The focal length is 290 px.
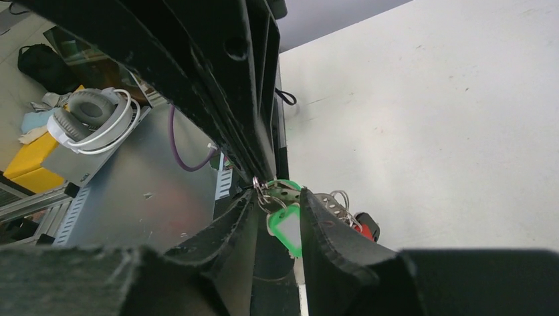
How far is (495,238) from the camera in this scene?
27.5cm

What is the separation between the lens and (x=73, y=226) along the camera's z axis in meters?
0.570

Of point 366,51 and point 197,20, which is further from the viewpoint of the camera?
point 366,51

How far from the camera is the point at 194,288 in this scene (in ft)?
0.158

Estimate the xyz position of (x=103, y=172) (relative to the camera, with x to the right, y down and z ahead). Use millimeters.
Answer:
(-393, 32, 644)

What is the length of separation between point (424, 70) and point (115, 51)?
471mm

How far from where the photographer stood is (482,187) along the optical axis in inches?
12.19

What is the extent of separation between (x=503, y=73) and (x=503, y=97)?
1.84 inches

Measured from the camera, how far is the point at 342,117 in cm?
45.9

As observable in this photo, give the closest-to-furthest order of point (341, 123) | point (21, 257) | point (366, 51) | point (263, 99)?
point (21, 257), point (263, 99), point (341, 123), point (366, 51)

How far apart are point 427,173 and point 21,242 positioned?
746mm

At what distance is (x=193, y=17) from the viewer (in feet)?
0.266

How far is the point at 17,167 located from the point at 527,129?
258.3 cm

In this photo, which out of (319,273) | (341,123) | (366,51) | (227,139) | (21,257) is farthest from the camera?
(366,51)

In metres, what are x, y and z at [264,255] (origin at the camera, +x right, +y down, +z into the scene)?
(-0.019, 0.124, 0.364)

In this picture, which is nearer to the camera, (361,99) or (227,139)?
(227,139)

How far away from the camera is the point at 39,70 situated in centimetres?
229.1

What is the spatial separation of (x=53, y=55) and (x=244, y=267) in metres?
3.021

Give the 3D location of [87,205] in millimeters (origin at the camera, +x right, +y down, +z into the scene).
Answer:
(-397, 98, 593)

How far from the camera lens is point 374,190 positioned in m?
0.360

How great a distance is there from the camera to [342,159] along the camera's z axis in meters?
0.408

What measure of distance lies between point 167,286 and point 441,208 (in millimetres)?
338

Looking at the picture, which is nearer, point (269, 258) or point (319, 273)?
point (319, 273)
